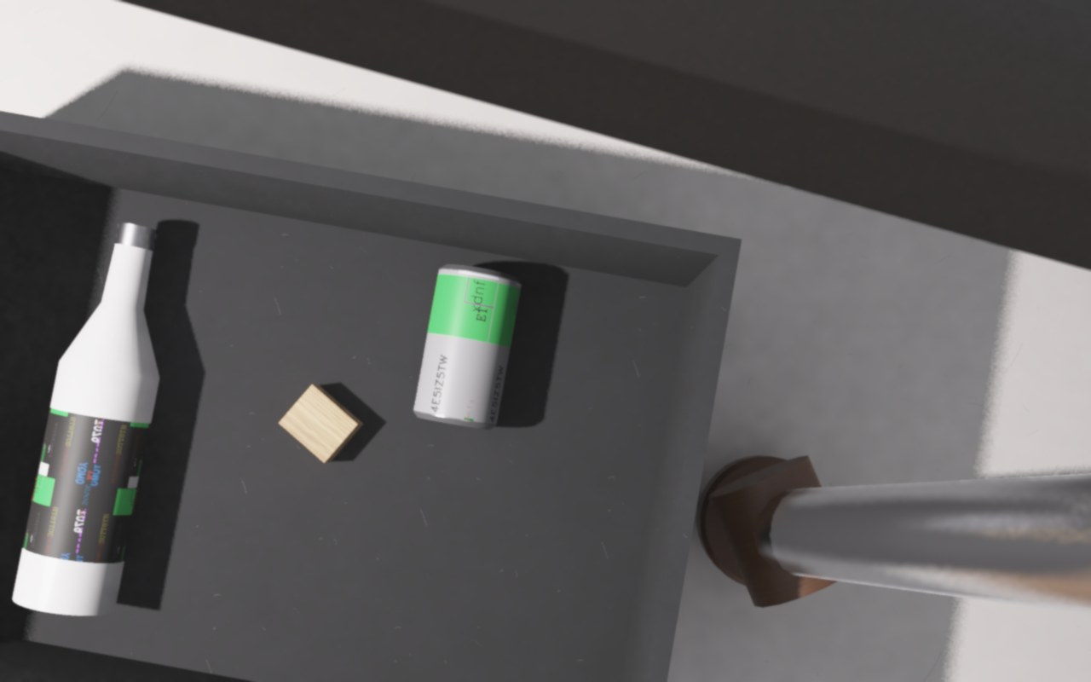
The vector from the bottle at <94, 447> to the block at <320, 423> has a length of 7 inches.
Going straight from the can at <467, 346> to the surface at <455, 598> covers 8 inches.
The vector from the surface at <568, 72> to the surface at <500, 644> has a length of 30 inches.
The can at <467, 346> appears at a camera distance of 39 inches.
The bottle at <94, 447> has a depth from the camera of 39 inches.
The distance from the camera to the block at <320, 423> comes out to 41 inches.
